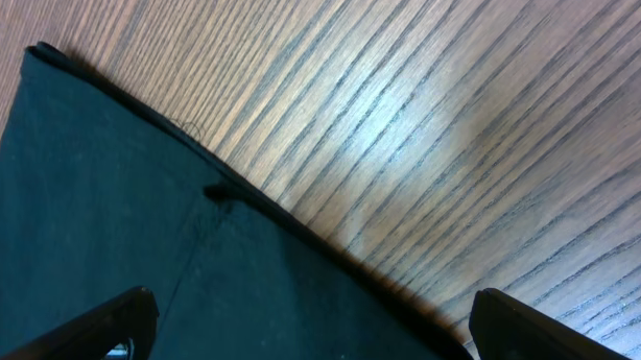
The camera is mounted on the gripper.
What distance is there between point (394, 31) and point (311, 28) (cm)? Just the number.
3.6
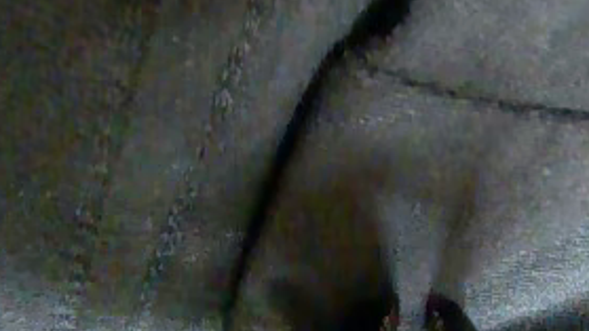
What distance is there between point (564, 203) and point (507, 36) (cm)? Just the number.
2.6
